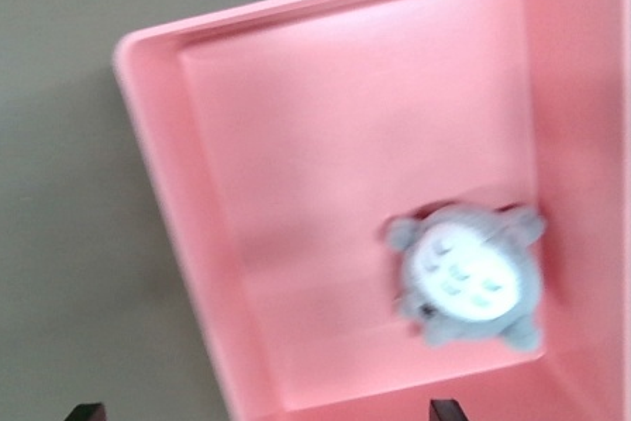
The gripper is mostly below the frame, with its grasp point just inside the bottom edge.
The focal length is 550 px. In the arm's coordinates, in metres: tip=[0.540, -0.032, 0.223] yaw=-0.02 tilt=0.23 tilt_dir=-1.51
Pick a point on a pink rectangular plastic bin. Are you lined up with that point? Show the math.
Pink rectangular plastic bin: at (303, 118)
Spot straight below the gripper: (279, 188)
Offset right in the picture ≈ 0.017 m
Offset up in the picture ≈ 0.048 m
Picture right, in the arm's axes = (cos(yaw), sin(yaw)) = (cos(-0.02), sin(-0.02)) = (1.000, -0.020)
Picture up, in the arm's axes = (-sin(yaw), cos(yaw)) = (0.020, 1.000)
Move = offset right × picture right + offset up × picture up = 0.017 × (1.000, -0.020) + 0.048 × (0.020, 1.000) = (0.018, 0.048) m
New position = tip + move = (0.540, -0.032) + (0.018, 0.048) = (0.558, 0.016) m
Length of the move = √(0.018² + 0.048²) = 0.051 m
Lined up (within 0.02 m)? 0.051 ≥ 0.02, so no
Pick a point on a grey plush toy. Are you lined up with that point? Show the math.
Grey plush toy: at (472, 280)
Spot straight below the gripper: (279, 188)
Offset right in the picture ≈ 0.118 m
Offset up in the picture ≈ -0.042 m
Picture right, in the arm's axes = (cos(yaw), sin(yaw)) = (cos(-0.02), sin(-0.02)) = (1.000, -0.020)
Picture up, in the arm's axes = (-sin(yaw), cos(yaw)) = (0.020, 1.000)
Move = offset right × picture right + offset up × picture up = 0.118 × (1.000, -0.020) + (-0.042) × (0.020, 1.000) = (0.117, -0.044) m
New position = tip + move = (0.540, -0.032) + (0.117, -0.044) = (0.657, -0.076) m
Length of the move = √(0.117² + (-0.044)²) = 0.125 m
Lined up (within 0.02 m)? 0.125 ≥ 0.02, so no
